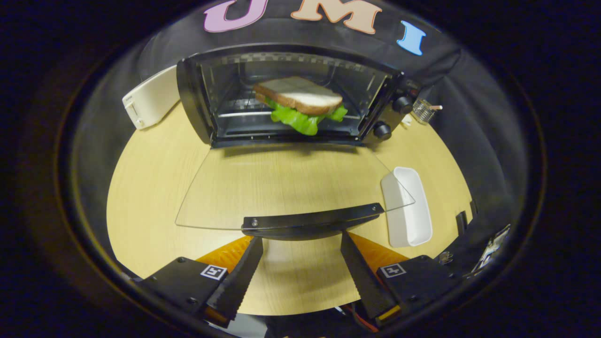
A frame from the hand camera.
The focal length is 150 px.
From the lens, the lettuce sandwich seen at x=300, y=104 is about 17.3 centimeters away.
Depth comparison of the point at x=305, y=185 and the point at x=328, y=68: the farther is the point at x=328, y=68.
Seen from the camera, the point at x=271, y=70 lies at a depth of 29.2 centimeters.
